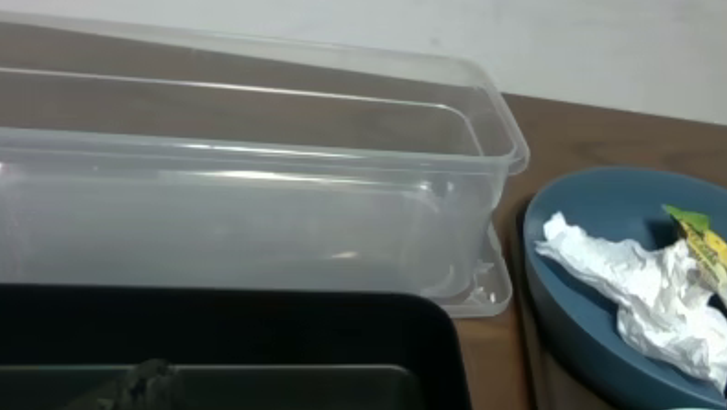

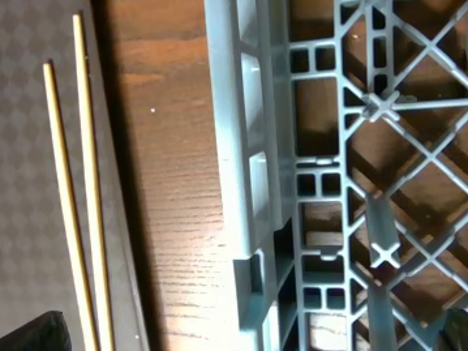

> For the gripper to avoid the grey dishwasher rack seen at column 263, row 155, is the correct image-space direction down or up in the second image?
down
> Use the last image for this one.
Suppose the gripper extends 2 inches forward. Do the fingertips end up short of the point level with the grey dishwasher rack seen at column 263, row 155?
yep
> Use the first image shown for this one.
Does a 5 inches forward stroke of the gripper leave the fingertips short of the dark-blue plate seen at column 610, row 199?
yep
